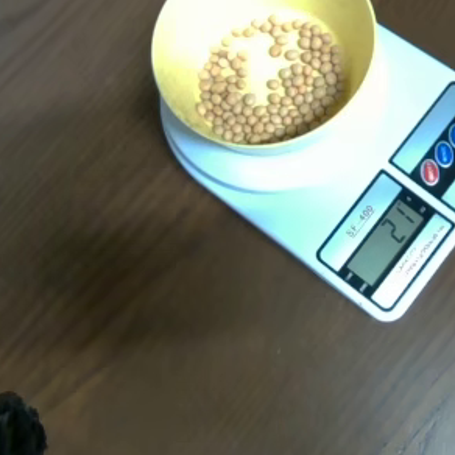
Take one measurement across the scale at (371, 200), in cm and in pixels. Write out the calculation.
Physical size ~ 15.0 cm
Opposite edges: (264, 233), (408, 44)
Size in the image = sqrt((408 - 264)**2 + (233 - 44)**2) = 238 px
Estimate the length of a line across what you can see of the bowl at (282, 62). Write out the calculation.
Physical size ~ 11.7 cm
Opposite edges: (153, 62), (371, 62)
Size in the image = 371 - 153 = 218 px
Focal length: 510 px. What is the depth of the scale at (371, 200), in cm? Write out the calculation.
Depth = focal length * physical size / size in the image = 510 * 15.0 / 238 = 32.1 cm
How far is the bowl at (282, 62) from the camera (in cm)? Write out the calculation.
Depth = focal length * physical size / size in the image = 510 * 11.7 / 218 = 27.4 cm
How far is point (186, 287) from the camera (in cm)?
32.5
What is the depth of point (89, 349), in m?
0.324
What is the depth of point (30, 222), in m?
0.348
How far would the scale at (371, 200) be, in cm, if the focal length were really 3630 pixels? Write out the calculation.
Depth = focal length * physical size / size in the image = 3630 * 15.0 / 238 = 228.8 cm
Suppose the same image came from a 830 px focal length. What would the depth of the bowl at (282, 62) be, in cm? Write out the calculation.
Depth = focal length * physical size / size in the image = 830 * 11.7 / 218 = 44.5 cm
